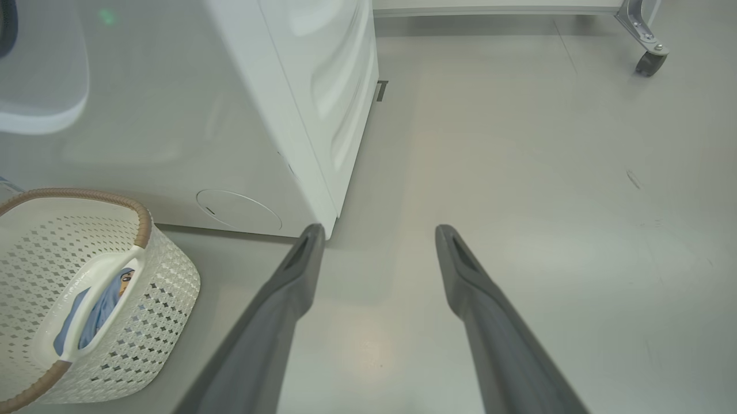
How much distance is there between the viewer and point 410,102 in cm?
66.3

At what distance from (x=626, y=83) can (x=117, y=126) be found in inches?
36.70

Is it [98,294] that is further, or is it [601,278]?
[601,278]

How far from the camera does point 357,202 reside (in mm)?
504

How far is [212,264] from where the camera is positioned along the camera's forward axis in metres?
0.463

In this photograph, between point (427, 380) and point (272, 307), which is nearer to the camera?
point (272, 307)

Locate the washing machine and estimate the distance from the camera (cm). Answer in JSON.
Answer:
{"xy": [322, 87], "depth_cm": 35.6}

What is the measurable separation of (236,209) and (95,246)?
0.306 meters

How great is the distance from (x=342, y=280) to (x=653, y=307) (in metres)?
0.411

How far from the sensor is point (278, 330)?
0.073 metres

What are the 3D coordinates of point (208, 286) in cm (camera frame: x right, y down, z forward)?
(-24.7, 8.7, 44.1)

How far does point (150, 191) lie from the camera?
1.242 ft

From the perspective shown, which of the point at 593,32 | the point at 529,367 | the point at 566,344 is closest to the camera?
the point at 529,367

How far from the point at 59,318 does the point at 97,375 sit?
274 mm

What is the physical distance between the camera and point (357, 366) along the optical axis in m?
0.352

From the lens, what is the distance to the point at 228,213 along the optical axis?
39.7cm

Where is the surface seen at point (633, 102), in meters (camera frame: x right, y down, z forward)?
(0.568, -0.275, 0.566)

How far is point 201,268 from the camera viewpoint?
0.461m
